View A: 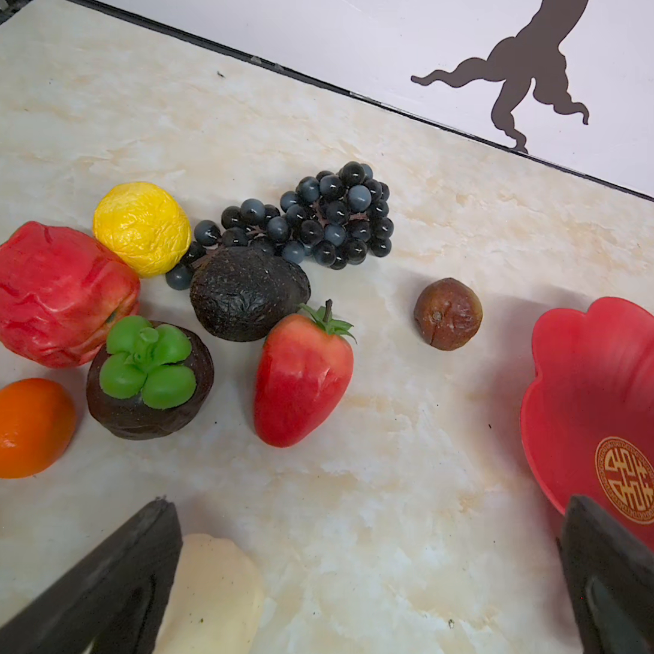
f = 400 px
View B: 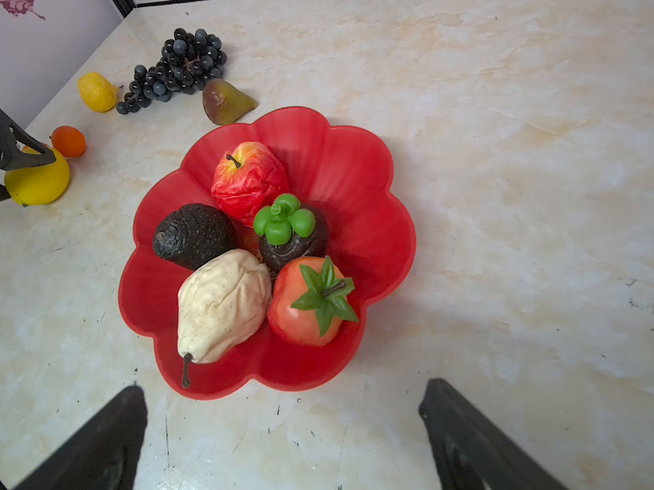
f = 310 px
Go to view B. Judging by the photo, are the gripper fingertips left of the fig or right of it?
Right
